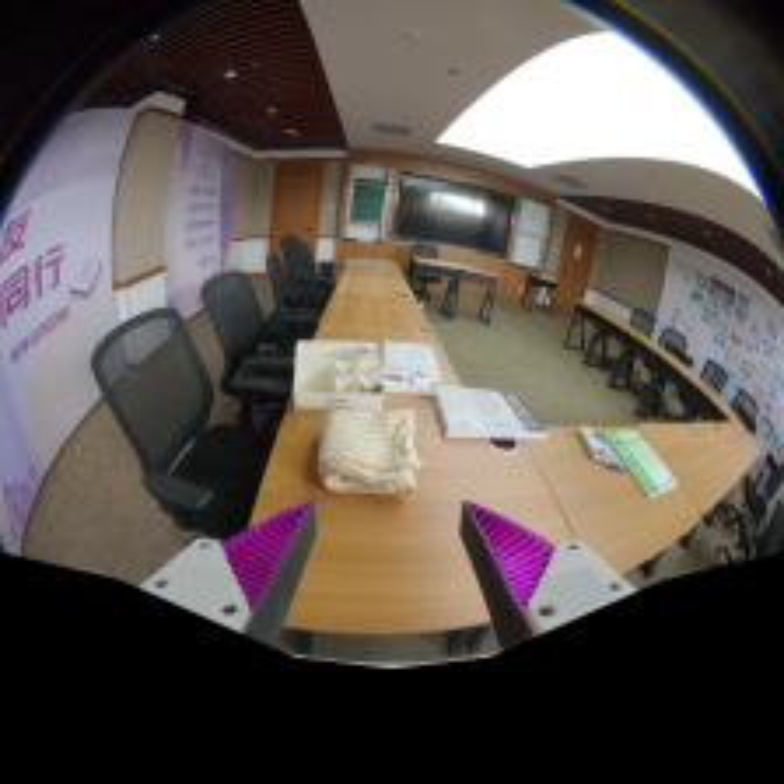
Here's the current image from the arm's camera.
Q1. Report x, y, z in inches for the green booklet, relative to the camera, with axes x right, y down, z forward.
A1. (29.5, 7.9, 27.0)

